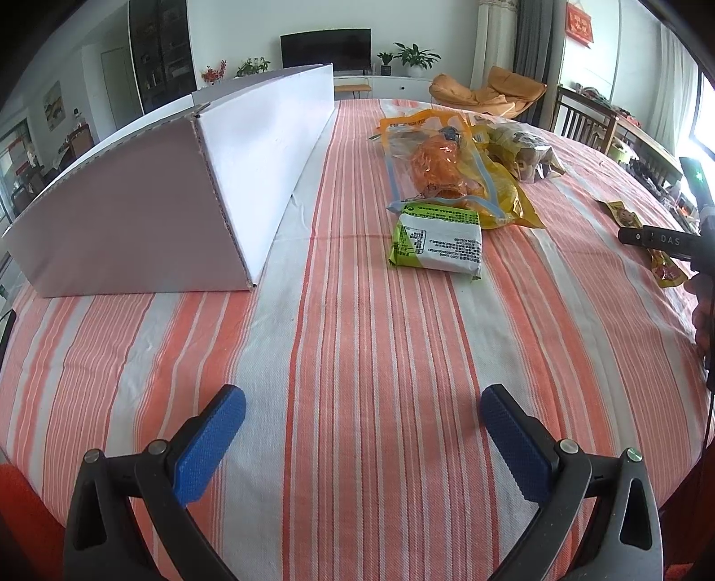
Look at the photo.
pixel (237, 381) depth value ... 0.106 meters
estimated 3D distance, pixel (412, 425) to pixel (237, 381) ... 0.075 meters
pixel (473, 213) depth estimate ... 0.155 meters
measured depth of pixel (282, 533) ... 0.066 meters
Euclidean pixel (516, 352)–pixel (500, 131) ... 0.231 meters
